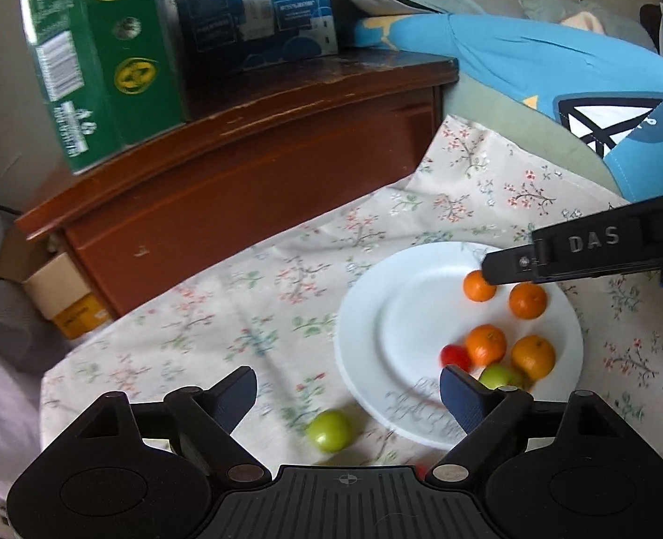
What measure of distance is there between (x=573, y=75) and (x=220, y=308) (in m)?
0.410

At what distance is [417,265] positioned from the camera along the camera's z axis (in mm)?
325

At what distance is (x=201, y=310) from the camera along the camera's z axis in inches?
13.16

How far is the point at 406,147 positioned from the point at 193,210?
258 mm

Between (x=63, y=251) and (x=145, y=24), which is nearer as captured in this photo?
(x=145, y=24)

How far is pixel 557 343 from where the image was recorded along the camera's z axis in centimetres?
23.4

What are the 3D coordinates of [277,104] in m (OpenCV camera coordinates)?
(-0.049, -0.148, 0.287)

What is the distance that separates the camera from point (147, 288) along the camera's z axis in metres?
0.335

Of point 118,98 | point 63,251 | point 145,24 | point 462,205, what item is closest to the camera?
point 145,24

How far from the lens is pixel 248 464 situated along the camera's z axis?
0.208 feet

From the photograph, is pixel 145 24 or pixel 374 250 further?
pixel 374 250

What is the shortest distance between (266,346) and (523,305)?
0.718 feet

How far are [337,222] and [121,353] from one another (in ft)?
0.922

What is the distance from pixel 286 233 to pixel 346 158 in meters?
0.106

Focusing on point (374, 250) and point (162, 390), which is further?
point (374, 250)

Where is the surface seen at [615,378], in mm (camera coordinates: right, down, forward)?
(231, 86, 206)

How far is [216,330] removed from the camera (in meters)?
0.314

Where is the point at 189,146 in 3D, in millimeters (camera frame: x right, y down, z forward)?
(-121, -106, 269)

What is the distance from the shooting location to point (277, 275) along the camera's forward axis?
346 millimetres

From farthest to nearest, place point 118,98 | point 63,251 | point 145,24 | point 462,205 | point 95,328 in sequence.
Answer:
1. point 95,328
2. point 462,205
3. point 63,251
4. point 118,98
5. point 145,24

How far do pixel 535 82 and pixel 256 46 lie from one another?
39.8 centimetres

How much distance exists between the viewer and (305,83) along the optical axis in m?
0.300

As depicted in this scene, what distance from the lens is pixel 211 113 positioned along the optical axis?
0.893 feet
